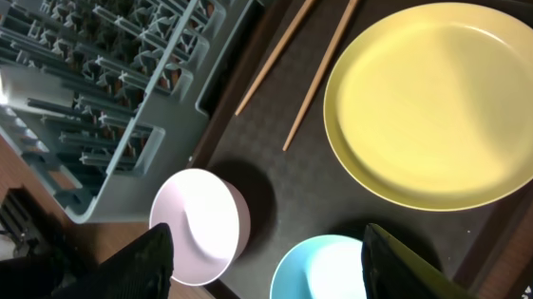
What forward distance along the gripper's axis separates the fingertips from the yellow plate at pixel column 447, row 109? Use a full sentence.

The forward offset of the yellow plate at pixel column 447, row 109 from the gripper's fingertips along the gripper's axis is 0.190 metres.

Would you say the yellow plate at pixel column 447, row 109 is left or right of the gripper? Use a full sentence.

To bring the tool in line with the yellow plate at pixel column 447, row 109, nudge it right.

